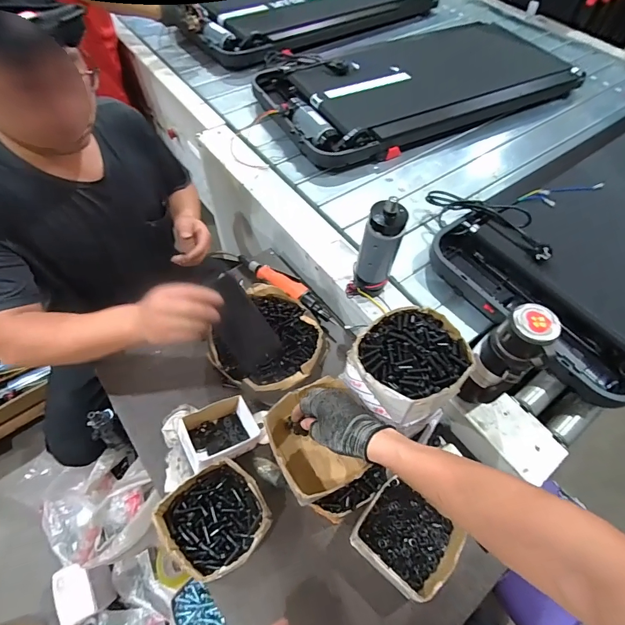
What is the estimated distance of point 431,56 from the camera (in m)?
1.16

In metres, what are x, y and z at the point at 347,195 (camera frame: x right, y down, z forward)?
(0.094, -0.313, 1.001)

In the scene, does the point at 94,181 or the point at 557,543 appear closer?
the point at 557,543

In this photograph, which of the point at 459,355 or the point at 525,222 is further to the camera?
the point at 525,222

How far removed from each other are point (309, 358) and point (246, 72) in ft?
3.51

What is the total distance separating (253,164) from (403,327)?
27.88 inches

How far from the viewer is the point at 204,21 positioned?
4.386 ft

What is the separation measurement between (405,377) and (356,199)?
0.61 metres

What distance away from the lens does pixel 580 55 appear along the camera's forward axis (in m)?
1.39

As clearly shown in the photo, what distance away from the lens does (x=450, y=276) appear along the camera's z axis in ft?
2.67

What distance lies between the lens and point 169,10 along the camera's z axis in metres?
1.23

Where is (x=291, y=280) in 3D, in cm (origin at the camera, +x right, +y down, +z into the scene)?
(-4.9, -7.5, 86.2)

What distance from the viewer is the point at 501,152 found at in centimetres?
109.4

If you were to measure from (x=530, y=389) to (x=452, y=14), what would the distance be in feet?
5.34

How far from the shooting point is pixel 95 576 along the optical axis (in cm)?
103.3

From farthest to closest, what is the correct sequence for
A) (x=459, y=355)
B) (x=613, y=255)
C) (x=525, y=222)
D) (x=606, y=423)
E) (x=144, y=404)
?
(x=606, y=423), (x=613, y=255), (x=525, y=222), (x=144, y=404), (x=459, y=355)

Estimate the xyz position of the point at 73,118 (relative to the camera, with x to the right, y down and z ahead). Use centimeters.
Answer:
(-38.5, -31.3, 60.3)

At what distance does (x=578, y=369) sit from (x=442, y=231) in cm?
38.2

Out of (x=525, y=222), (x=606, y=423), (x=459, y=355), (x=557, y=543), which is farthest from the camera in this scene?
(x=606, y=423)

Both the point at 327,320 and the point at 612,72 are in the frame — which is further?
the point at 612,72

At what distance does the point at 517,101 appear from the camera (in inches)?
46.37

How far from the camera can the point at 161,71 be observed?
1.26 m

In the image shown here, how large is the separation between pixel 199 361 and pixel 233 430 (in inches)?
7.61
